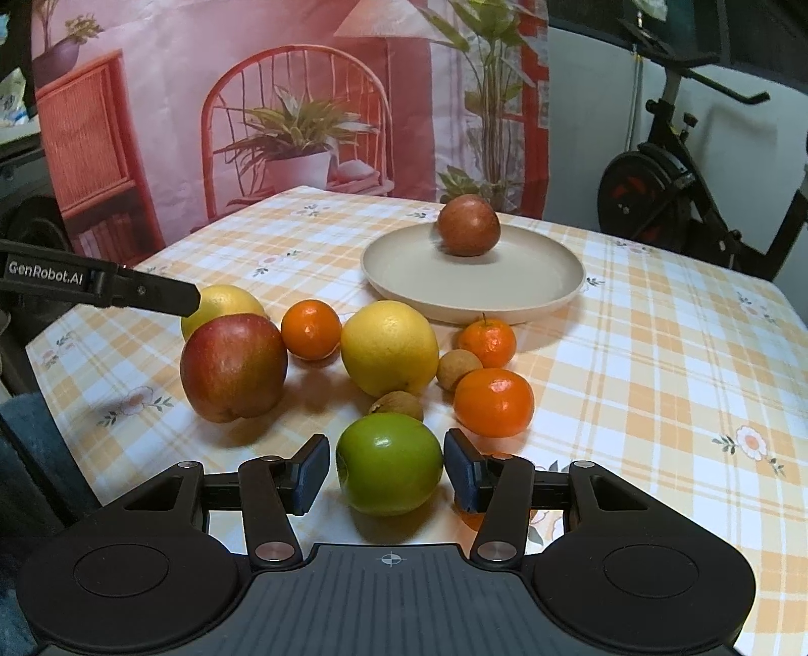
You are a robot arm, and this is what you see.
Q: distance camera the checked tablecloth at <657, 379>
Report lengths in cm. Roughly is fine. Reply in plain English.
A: The z-distance from the camera to the checked tablecloth at <657, 379> is 21 cm.
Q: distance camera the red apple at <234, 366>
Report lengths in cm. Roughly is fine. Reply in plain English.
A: The z-distance from the camera to the red apple at <234, 366> is 19 cm.
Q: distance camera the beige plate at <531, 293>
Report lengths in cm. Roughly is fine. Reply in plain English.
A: The z-distance from the camera to the beige plate at <531, 293> is 30 cm.
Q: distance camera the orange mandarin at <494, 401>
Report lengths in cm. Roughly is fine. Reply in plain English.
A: The z-distance from the camera to the orange mandarin at <494, 401> is 18 cm.
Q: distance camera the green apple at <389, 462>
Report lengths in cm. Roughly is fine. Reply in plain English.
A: The z-distance from the camera to the green apple at <389, 462> is 12 cm.
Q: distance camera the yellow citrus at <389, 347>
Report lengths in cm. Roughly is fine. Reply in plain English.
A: The z-distance from the camera to the yellow citrus at <389, 347> is 20 cm.
